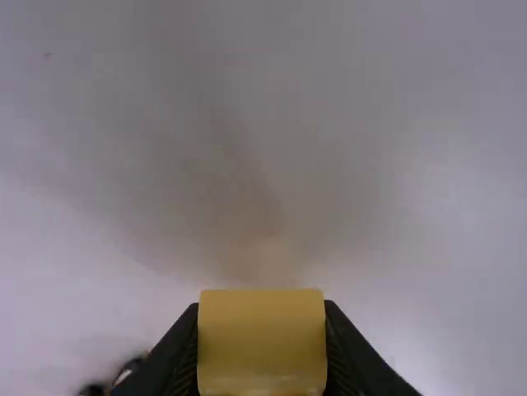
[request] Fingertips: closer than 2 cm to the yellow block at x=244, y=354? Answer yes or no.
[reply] No.
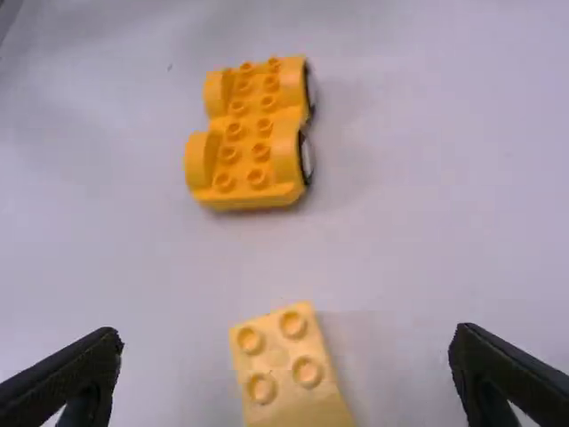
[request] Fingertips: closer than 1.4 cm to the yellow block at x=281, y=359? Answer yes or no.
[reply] No.
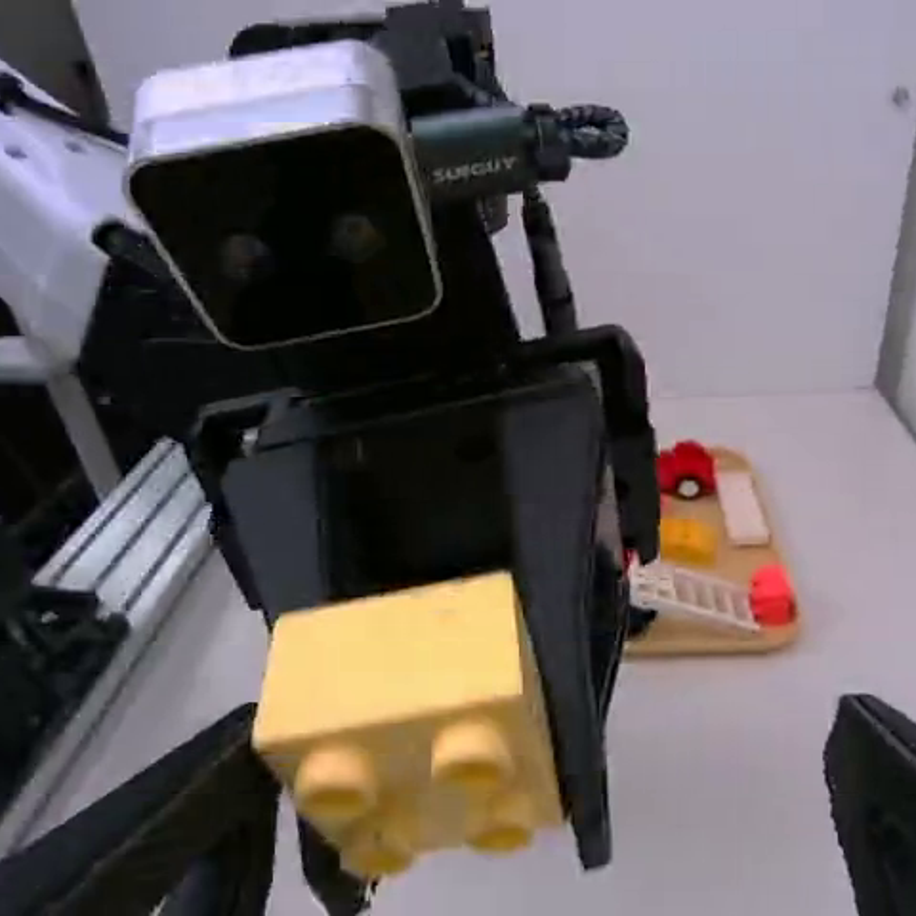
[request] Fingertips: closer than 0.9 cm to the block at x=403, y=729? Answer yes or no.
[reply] No.
